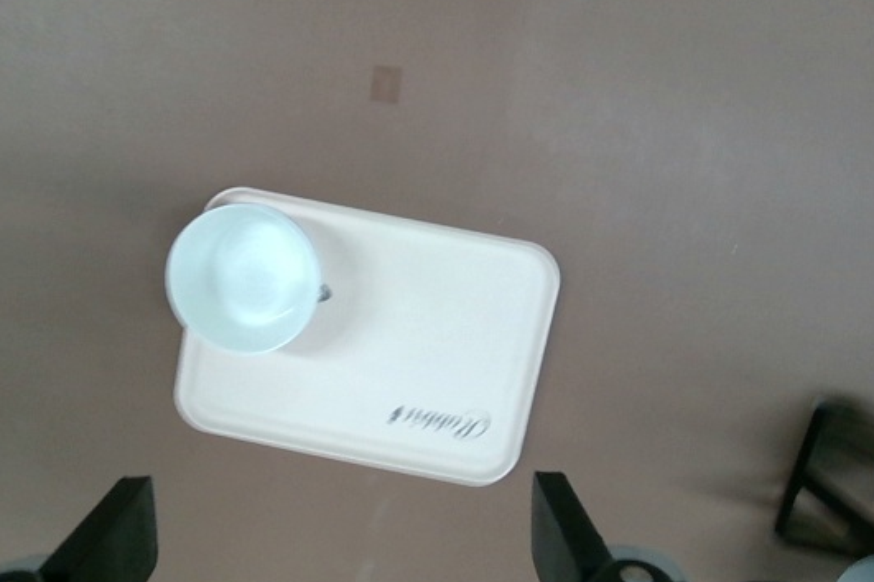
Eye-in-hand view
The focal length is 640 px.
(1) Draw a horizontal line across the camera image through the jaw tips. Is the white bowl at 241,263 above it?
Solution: Yes
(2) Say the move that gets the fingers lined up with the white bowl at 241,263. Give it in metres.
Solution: Left by 0.112 metres; up by 0.014 metres
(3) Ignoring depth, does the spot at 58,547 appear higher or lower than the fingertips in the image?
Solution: Lower
